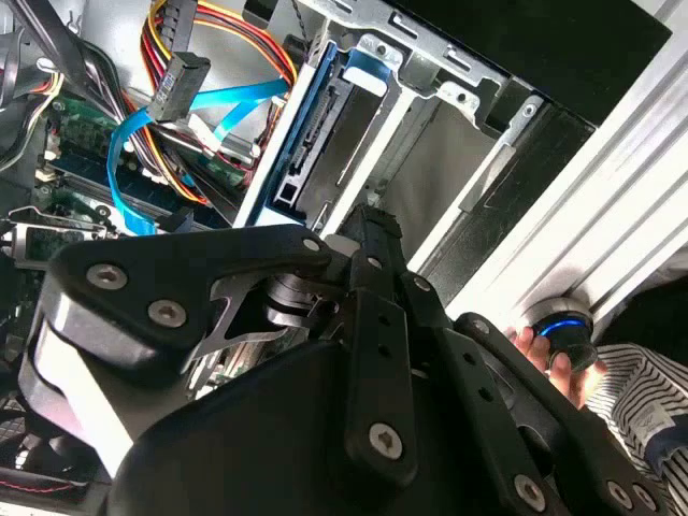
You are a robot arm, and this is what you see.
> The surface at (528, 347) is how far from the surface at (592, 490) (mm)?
407 millimetres.
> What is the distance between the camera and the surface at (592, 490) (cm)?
7.9 centimetres.
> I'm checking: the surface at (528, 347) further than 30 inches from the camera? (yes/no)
No.
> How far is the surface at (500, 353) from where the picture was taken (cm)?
11.0 centimetres.
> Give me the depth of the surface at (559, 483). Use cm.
8.8 centimetres.
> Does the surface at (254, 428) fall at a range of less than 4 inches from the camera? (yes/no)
Yes.
